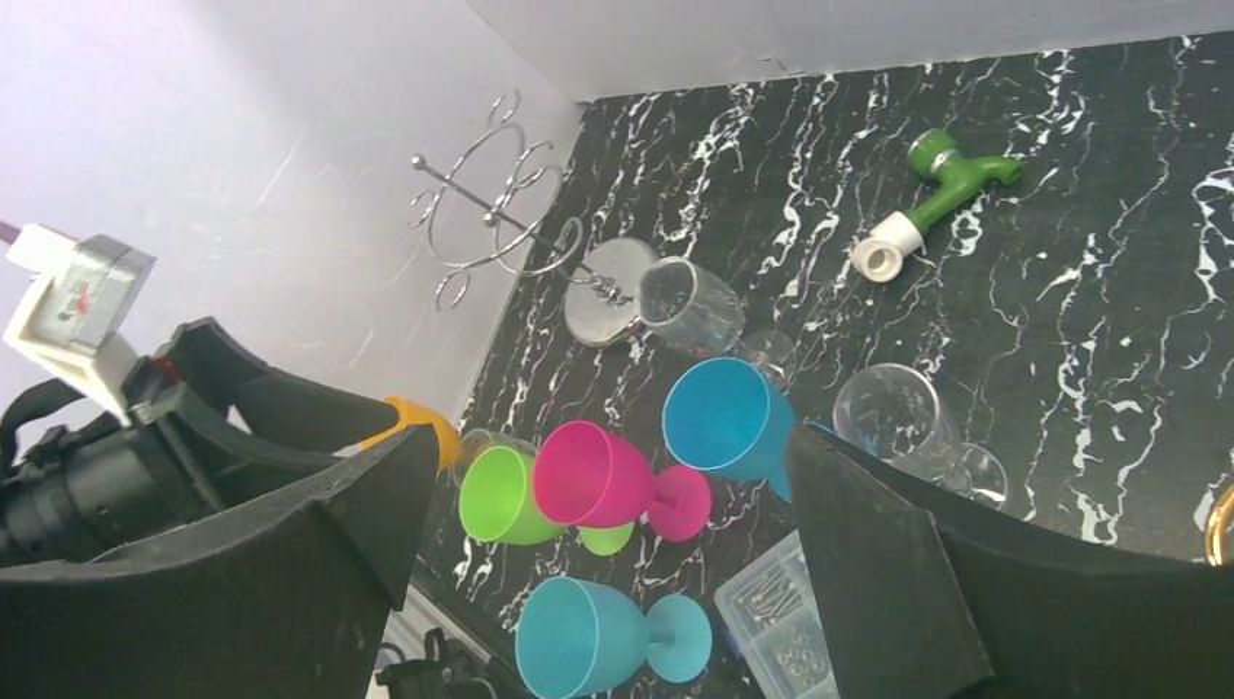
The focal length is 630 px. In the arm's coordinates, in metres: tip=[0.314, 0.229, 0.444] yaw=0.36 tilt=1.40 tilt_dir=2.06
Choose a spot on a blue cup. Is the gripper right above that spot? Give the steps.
Blue cup: pixel (731, 415)
Where the gripper would land: (970, 598)
Offset right in the image ≈ -0.123 m
Offset up in the image ≈ 0.139 m
Image right, in the arm's axes = (cos(yaw), sin(yaw)) = (cos(0.36), sin(0.36)) = (0.936, 0.352)
Image up, in the arm's axes = (-sin(yaw), cos(yaw)) = (-0.352, 0.936)
Move = offset right · image right + offset up · image up = -0.123 · (0.936, 0.352) + 0.139 · (-0.352, 0.936) = (-0.164, 0.087) m
Goal = tip + move = (0.314, 0.229) + (-0.164, 0.087) = (0.150, 0.316) m
Length of the move = √((-0.164)² + 0.087²) = 0.186 m
Lined up (within 0.02 m)? 0.186 ≥ 0.02, so no
